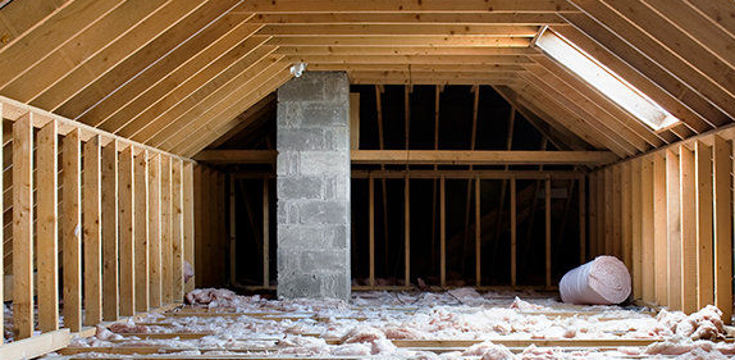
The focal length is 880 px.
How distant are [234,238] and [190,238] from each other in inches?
91.1

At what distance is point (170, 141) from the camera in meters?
9.01

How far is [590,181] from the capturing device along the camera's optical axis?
1171 cm

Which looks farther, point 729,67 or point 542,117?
point 542,117

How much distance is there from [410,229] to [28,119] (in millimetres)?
7946

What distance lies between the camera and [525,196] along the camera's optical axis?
12.8 meters

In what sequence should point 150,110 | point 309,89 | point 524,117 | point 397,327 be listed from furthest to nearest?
point 524,117 → point 309,89 → point 150,110 → point 397,327

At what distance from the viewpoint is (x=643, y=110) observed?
8.01m

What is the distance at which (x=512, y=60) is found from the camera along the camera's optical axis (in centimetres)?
867

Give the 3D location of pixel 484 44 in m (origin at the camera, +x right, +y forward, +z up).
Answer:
(1.06, 7.97, 1.22)

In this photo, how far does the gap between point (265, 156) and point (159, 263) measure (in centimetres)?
298

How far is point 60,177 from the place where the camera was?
840 cm

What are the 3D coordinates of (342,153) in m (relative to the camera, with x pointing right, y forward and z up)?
(-0.26, 9.67, 0.29)

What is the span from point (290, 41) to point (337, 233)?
2.44 metres

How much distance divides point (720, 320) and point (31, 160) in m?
4.94

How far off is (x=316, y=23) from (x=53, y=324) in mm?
3035

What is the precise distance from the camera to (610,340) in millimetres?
5943

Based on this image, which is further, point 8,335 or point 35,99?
point 8,335

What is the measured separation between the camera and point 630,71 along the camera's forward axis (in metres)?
6.72

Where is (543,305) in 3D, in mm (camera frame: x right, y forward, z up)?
(1871, 9216, -1333)

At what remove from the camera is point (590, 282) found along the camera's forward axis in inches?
358

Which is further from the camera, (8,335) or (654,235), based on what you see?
(654,235)

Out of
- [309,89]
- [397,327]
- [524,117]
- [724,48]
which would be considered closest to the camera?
[724,48]
